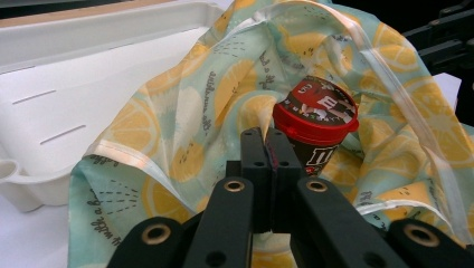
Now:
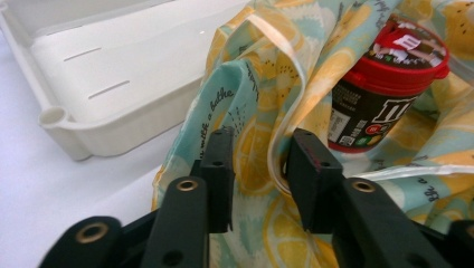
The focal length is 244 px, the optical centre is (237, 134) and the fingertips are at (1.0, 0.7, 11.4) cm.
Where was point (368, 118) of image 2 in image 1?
[303, 162]
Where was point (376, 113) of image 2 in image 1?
[308, 158]
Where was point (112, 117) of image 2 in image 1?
[68, 169]
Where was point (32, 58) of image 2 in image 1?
out of view
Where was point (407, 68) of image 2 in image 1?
[327, 125]
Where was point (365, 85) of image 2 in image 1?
[296, 137]
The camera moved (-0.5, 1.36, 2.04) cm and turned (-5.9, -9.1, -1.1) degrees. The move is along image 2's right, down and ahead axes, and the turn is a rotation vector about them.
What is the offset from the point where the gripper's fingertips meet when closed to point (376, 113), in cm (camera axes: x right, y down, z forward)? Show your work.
In image 1: (308, 158)
Lens distortion: small
Without the rotation = (308, 158) rotated by (5.9, 9.1, 1.1) degrees = (352, 135)
Disparity in x = 352 − 376 = -24 px
Pixels from centre = 352 − 237 = 115 px
Depth = (focal length × move right − pixels from centre × move ahead) ÷ disparity = (244 × (-0.5) − 115 × 2.04) ÷ (-24) = (-122 − 234.6) ÷ (-24) = -356.6 ÷ (-24) = 14.9 cm
Right of the camera = (x − centre x) × depth ÷ focal length = (376 − 237) × 14.9 ÷ 244 = 8.5 cm
Down from the camera = (y − centre y) × depth ÷ focal length = (113 − 134) × 14.9 ÷ 244 = -1.3 cm
From the fingertips = (right, down, depth) − fingertips = (8.5, -1.3, 14.9) − (1.0, 0.7, 11.4) = (7.5, -2.0, 3.5) cm
If I closed now, would that point be between the fingertips? no
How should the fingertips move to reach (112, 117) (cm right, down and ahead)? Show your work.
In image 1: (68, 169)
Lens distortion: small
Without the rotation = (68, 169) rotated by (5.9, 9.1, 1.1) degrees = (121, 139)
Disparity in y = 139 − 117 = 22 px
Pixels from centre = 139 − 134 = 5 px
Depth = (focal length × move down − pixels from centre × move ahead) ÷ disparity = (244 × 1.36 − 5 × 2.04) ÷ 22 = (331.84 − 10.2) ÷ 22 = 321.64 ÷ 22 = 14.6 cm
Right of the camera = (x − centre x) × depth ÷ focal length = (112 − 237) × 14.6 ÷ 244 = -7.5 cm
Down from the camera = (y − centre y) × depth ÷ focal length = (117 − 134) × 14.6 ÷ 244 = -1.0 cm
From the fingertips = (right, down, depth) − fingertips = (-7.5, -1.0, 14.6) − (1.0, 0.7, 11.4) = (-8.5, -1.7, 3.2) cm
If I closed now, would that point be between the fingertips? no
